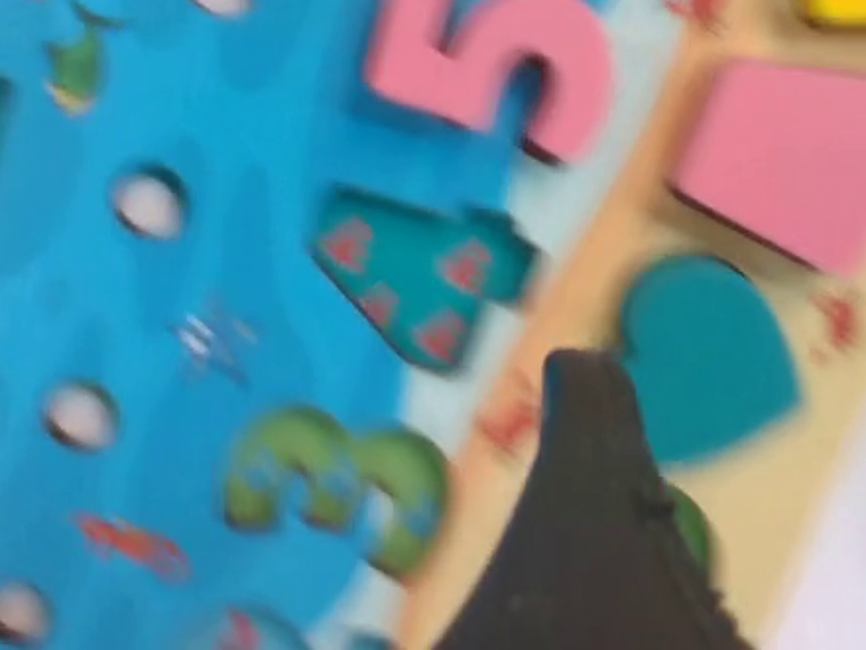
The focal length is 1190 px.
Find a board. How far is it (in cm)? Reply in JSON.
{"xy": [99, 199], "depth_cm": 19.1}
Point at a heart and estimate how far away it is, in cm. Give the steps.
Location: (707, 351)
Edge pixels: (669, 256), (737, 441)
Span in the image = √((737 - 669)² + (441 - 256)²) = 197 px
Actual span ≈ 3.2 cm
Depth = focal length · actual span / span in the image = 1190 · 3.2 / 197 = 19.3 cm
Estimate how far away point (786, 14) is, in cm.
18.8
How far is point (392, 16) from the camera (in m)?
0.18
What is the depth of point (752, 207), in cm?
18.7
